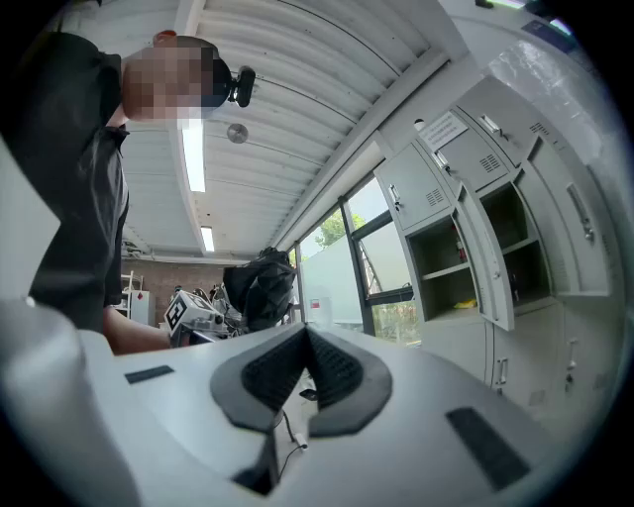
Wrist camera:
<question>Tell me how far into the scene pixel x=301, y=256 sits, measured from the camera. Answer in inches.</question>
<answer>140.0 inches</answer>
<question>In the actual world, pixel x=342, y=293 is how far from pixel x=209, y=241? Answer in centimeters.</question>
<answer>295.5 centimeters</answer>
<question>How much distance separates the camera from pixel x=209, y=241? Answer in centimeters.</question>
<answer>291.5 centimeters</answer>
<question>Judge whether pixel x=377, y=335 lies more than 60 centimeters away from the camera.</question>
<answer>yes</answer>
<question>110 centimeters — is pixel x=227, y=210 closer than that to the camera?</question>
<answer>no</answer>
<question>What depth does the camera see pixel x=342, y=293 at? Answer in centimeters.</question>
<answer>220.6 centimeters</answer>
